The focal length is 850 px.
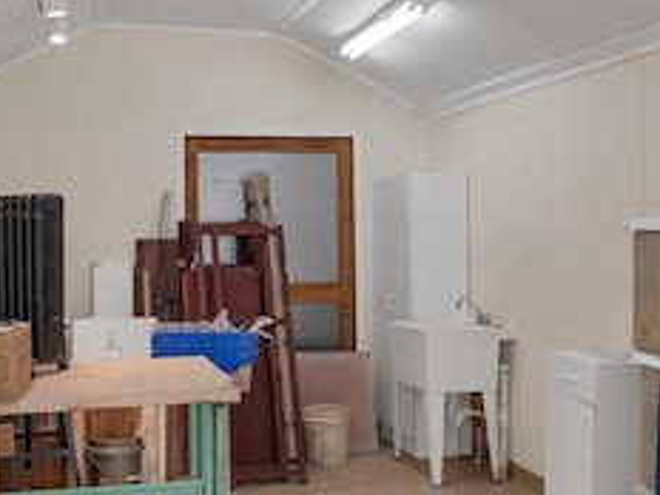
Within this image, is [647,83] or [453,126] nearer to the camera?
[647,83]

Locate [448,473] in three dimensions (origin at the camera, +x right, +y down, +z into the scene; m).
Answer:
(0.68, 1.37, 5.23)

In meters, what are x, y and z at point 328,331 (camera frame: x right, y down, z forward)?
(-0.04, 0.59, 6.02)

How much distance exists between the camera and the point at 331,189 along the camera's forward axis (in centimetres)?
605

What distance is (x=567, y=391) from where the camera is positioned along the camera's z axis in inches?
153

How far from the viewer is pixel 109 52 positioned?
557 centimetres

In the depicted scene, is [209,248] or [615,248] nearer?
[615,248]

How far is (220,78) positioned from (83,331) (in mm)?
2085

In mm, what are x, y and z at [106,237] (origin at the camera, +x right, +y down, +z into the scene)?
(-1522, -67, 5545)

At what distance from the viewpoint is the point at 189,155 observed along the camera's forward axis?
574 centimetres

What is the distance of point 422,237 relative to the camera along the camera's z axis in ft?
18.3

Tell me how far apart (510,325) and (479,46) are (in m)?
1.64

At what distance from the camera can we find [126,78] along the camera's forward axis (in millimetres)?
5600

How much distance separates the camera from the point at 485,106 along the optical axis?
5.49 metres

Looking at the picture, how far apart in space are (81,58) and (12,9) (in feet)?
4.00

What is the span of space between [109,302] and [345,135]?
2.02 meters

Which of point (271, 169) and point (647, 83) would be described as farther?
point (271, 169)

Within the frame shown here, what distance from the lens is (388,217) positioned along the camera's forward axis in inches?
230

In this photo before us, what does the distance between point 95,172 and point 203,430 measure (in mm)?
3072

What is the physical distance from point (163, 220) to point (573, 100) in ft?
8.71

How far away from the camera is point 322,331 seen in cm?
601
